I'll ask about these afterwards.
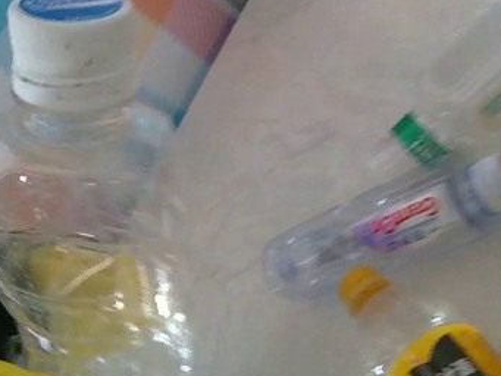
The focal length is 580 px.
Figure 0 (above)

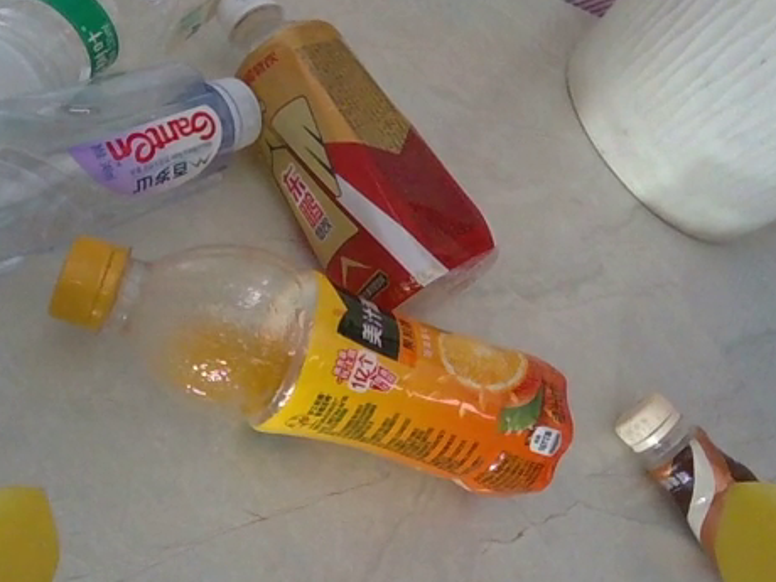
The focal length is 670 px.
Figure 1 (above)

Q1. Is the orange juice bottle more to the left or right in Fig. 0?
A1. right

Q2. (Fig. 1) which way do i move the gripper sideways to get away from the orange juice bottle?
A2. right

